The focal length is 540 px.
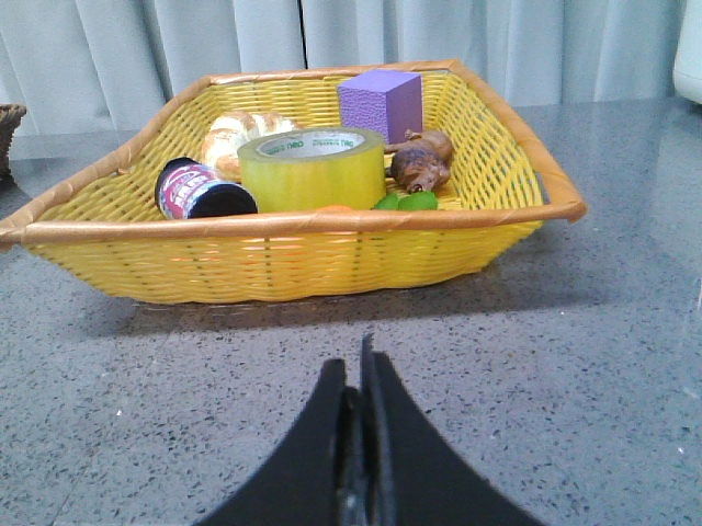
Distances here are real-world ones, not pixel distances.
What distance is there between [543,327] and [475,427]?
80 mm

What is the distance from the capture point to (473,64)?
2.338ft

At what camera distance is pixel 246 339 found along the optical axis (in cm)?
28.3

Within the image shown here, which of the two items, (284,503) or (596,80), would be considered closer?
(284,503)

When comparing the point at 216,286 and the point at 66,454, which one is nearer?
the point at 66,454

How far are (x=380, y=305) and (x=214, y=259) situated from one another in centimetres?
9.4

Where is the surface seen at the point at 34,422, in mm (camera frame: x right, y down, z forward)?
(-137, 75, 238)

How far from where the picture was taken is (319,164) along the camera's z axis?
0.360 metres

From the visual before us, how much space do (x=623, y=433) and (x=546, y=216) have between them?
0.319ft

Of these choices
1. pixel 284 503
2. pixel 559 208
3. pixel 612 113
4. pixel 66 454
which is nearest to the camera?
pixel 284 503

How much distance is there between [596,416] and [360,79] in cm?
40.1

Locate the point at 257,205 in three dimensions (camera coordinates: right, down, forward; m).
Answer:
(-0.060, -0.030, 0.357)

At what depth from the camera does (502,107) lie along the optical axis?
0.400 m

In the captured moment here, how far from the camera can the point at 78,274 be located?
284mm

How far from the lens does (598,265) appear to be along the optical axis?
322mm

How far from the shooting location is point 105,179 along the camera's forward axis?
370 millimetres

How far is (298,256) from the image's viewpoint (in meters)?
0.269

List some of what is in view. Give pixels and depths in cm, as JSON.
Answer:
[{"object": "dark can", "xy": [196, 192], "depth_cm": 33.7}, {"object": "tape", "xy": [313, 168], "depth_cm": 36.0}, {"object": "purple cube", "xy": [382, 103], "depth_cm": 49.5}, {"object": "yellow basket", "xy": [274, 256], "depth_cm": 26.7}]
